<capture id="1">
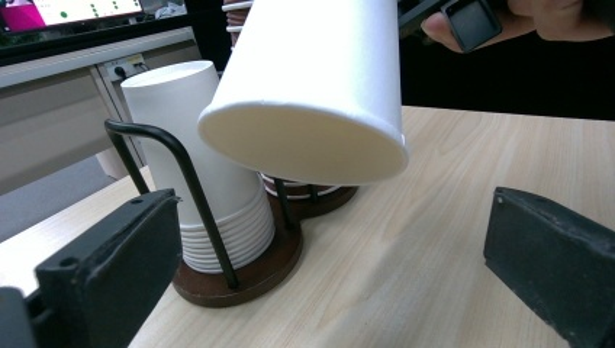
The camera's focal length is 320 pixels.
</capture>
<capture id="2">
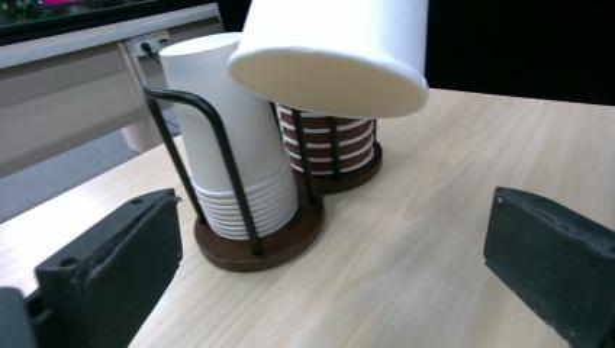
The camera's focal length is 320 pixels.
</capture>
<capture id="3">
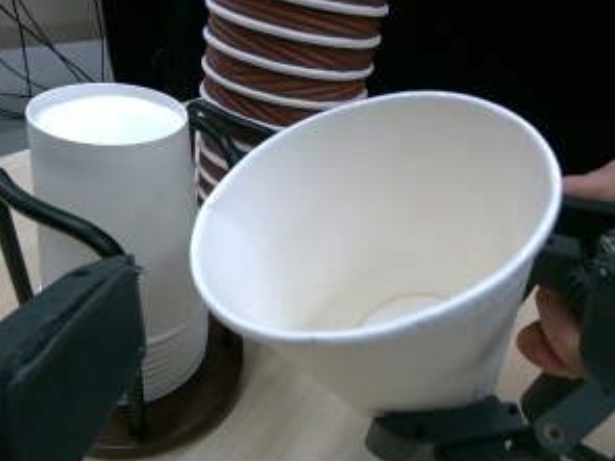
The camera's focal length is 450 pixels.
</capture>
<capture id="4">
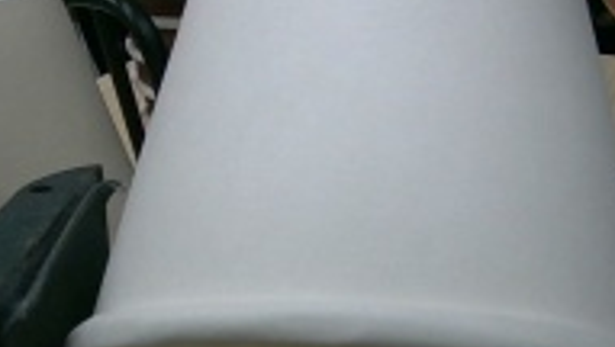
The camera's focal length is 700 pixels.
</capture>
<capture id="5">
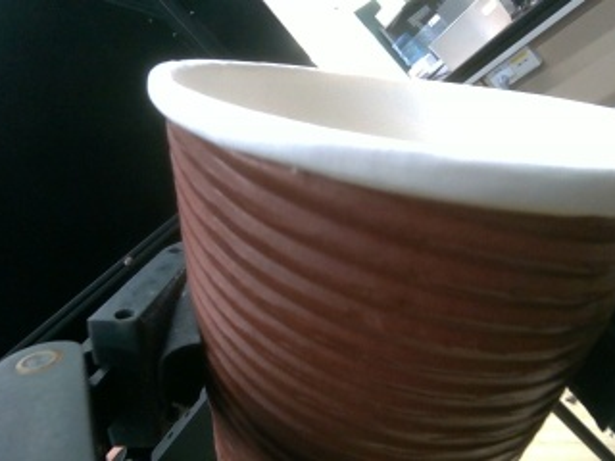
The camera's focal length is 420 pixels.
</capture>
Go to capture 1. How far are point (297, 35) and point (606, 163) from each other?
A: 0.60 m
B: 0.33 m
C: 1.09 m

B

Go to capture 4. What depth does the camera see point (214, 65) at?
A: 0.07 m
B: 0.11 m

A

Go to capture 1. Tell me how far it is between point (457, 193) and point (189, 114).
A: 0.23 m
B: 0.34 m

A

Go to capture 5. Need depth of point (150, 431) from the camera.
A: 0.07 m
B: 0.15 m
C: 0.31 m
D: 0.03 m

A

